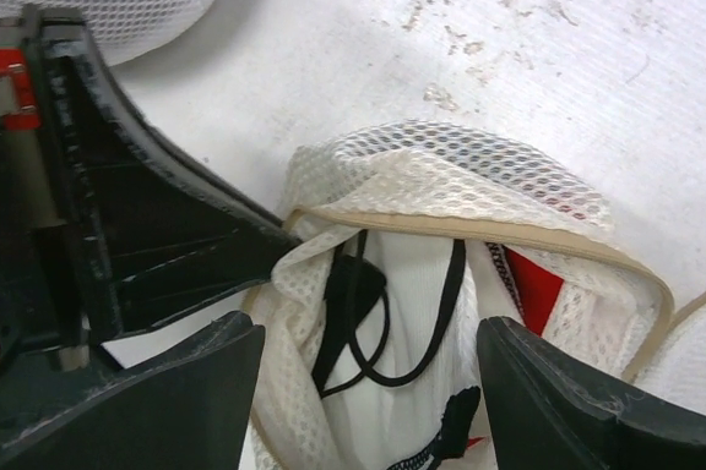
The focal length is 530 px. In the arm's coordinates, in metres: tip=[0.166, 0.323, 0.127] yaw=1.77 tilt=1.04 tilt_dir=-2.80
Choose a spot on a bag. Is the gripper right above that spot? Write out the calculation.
Bag: at (412, 191)
Spot straight below the gripper: (427, 331)
Error right in the picture ≈ 0.010 m (as if seen from straight overhead; perspective puts the point's pixel left of the landing spot)
Error up in the picture ≈ 0.044 m
Picture right, in the arm's axes = (cos(yaw), sin(yaw)) = (cos(1.77), sin(1.77)) = (-0.198, 0.980)
Picture up, in the arm's axes = (-sin(yaw), cos(yaw)) = (-0.980, -0.198)
Move = error right × picture right + error up × picture up = 0.010 × (-0.198, 0.980) + 0.044 × (-0.980, -0.198) = (-0.045, 0.001) m
Target = tip + move = (0.166, 0.323) + (-0.045, 0.001) = (0.121, 0.324) m
Distance to move = √((-0.045)² + 0.001²) = 0.045 m
Lined up (within 0.02 m)? 0.045 ≥ 0.02, so no
